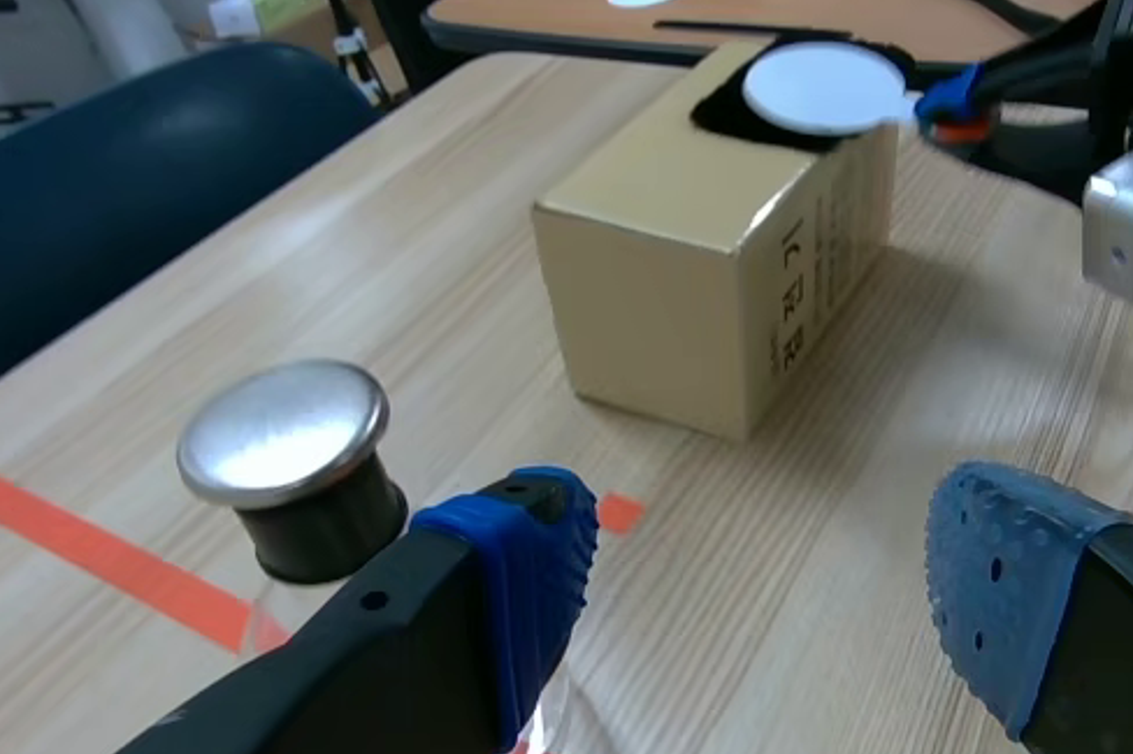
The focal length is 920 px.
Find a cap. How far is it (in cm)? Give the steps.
Location: (291, 430)
Edges: (241, 526), (383, 392)
Size in the image = sqrt((383 - 241)**2 + (526 - 392)**2) = 195 px
Actual size ~ 4.8 cm
Depth = focal length * actual size / size in the image = 920 * 4.8 / 195 = 22.6 cm
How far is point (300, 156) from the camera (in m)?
0.672
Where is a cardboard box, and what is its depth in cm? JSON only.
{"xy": [716, 265], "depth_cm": 34.8}
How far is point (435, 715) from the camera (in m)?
0.103
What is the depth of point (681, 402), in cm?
41.4
